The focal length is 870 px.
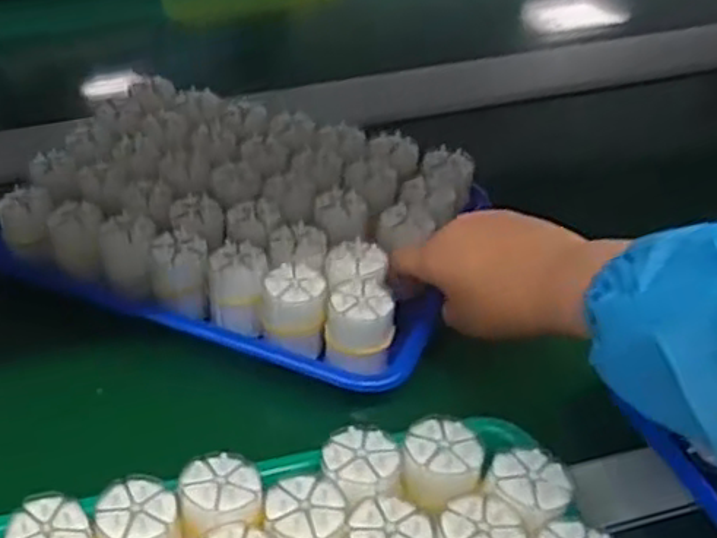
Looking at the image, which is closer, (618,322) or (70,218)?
(618,322)

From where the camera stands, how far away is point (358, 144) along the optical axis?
0.677 m

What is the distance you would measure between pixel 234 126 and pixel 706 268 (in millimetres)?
391

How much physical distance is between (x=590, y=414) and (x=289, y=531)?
0.753 ft

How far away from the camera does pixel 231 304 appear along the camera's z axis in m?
0.556

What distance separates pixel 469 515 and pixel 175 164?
34.5 centimetres

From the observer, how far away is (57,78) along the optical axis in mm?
1409

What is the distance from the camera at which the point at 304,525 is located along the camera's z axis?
393 millimetres

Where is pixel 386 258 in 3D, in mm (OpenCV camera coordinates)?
(16, -7, 564)

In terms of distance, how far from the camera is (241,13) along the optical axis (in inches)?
50.92

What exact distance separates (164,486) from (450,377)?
227mm

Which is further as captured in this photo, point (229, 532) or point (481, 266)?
point (481, 266)

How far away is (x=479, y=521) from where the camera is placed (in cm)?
40.3

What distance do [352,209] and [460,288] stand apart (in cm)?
11.1

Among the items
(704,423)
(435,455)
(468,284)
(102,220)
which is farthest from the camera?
(102,220)

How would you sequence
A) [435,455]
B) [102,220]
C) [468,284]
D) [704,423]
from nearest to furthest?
[704,423] < [435,455] < [468,284] < [102,220]

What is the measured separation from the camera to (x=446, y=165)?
2.153ft

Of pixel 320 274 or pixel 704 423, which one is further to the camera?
pixel 320 274

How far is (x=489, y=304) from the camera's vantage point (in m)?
0.499

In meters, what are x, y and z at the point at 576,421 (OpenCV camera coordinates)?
(0.129, 0.092, 0.549)

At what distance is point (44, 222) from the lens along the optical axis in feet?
1.896

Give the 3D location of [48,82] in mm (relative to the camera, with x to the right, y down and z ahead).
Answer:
(-520, -315, 1409)

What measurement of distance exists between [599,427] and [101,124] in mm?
418
